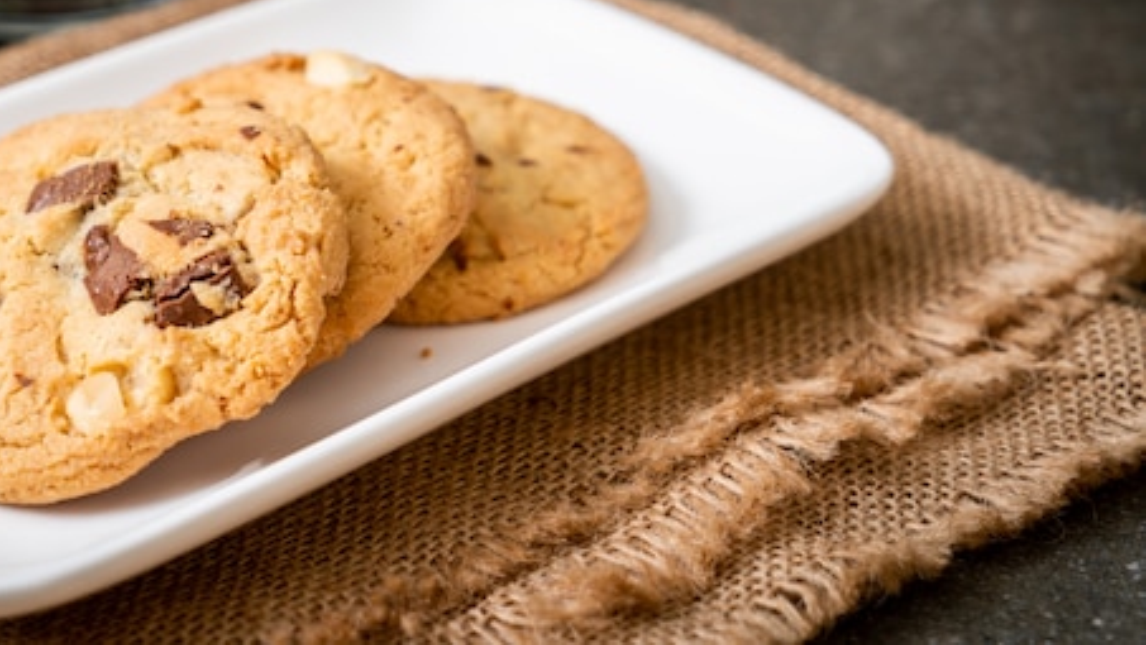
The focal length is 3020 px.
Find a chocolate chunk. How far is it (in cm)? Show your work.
Pixel: (185, 297)
Edges: (158, 314), (236, 269)
Apparent span = sqrt((236 - 158)^2 + (314 - 269)^2) = 90 px
Actual span: about 1.3 cm
Distance = focal length * actual span / apparent span = 3020 * 1.3 / 90 = 43.6 cm
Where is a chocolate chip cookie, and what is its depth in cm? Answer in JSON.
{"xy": [104, 299], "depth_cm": 44.0}
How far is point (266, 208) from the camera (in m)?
0.448
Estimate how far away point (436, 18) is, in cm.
58.6
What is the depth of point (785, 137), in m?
0.529
